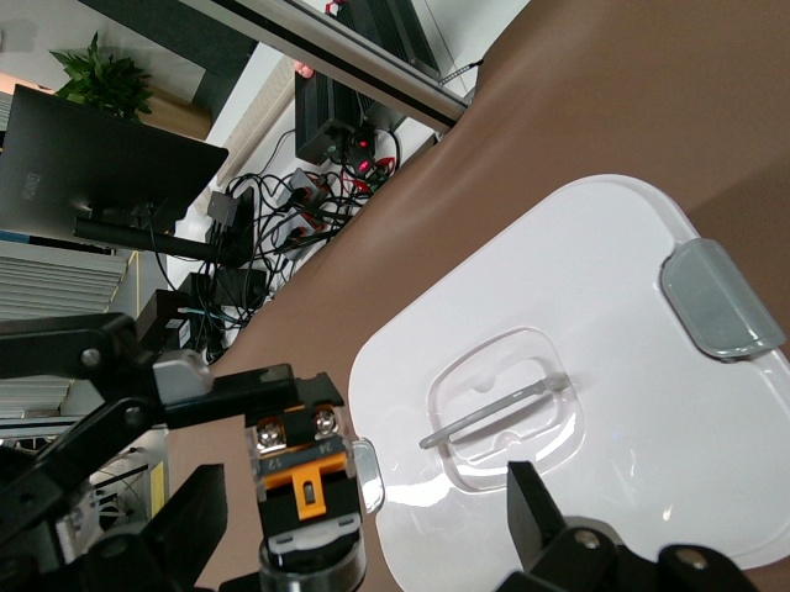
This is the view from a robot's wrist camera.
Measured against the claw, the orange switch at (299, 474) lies left.
